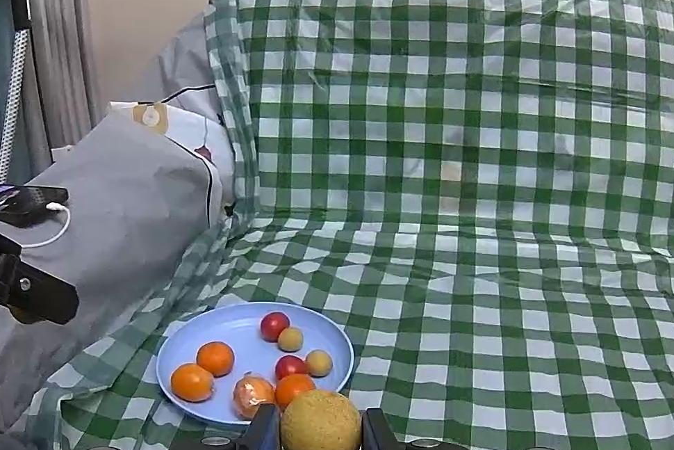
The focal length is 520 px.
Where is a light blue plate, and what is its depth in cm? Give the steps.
Position in the image: (235, 325)
Edges: (164, 392), (338, 325)
Span in pixels = √((338 − 164)² + (392 − 325)²) = 186 px
Physical span ≈ 19.3 cm
Distance from the camera = focal length × physical span ÷ span in pixels = 520 × 19.3 ÷ 186 = 54.0 cm
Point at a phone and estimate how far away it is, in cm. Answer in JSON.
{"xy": [19, 206], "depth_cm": 48.3}
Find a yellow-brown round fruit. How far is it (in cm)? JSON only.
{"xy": [320, 426], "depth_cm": 13.0}
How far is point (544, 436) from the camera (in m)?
0.425
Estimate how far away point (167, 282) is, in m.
0.651
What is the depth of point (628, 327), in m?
0.551
